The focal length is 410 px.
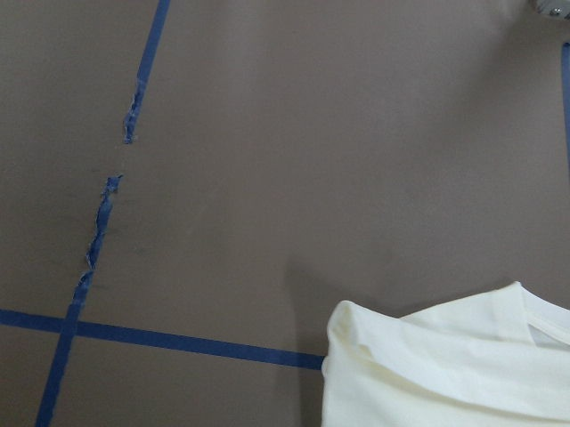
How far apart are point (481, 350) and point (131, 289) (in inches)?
10.44

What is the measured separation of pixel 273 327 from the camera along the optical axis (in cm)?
30.6

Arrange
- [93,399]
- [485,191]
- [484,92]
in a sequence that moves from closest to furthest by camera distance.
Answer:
1. [93,399]
2. [485,191]
3. [484,92]

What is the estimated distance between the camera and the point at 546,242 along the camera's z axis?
35.8cm

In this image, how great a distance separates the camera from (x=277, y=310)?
0.310 meters

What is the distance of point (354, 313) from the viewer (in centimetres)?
31.4

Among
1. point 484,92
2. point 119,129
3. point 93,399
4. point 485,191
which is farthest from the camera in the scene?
point 484,92

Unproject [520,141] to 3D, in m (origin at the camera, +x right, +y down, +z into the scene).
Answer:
(0.219, -0.069, 0.385)

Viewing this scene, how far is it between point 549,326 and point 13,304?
1.320 feet

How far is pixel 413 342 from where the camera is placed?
1.020ft

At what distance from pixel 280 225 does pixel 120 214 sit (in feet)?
0.403

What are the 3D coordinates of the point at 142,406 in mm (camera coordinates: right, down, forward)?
(-96, 128, 279)

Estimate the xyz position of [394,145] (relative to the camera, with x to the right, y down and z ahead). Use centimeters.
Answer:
(9.7, -6.2, 36.6)

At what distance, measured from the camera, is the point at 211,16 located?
378mm

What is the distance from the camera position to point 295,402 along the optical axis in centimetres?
29.3

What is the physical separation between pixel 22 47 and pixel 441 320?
40.5 centimetres

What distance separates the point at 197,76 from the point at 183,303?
0.193 metres

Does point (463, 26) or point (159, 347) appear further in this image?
point (463, 26)

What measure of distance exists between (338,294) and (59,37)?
317 millimetres

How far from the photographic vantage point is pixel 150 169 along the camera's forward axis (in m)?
0.328

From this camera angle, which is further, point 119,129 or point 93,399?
point 119,129

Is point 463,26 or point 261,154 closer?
point 261,154

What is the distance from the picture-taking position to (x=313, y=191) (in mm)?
342
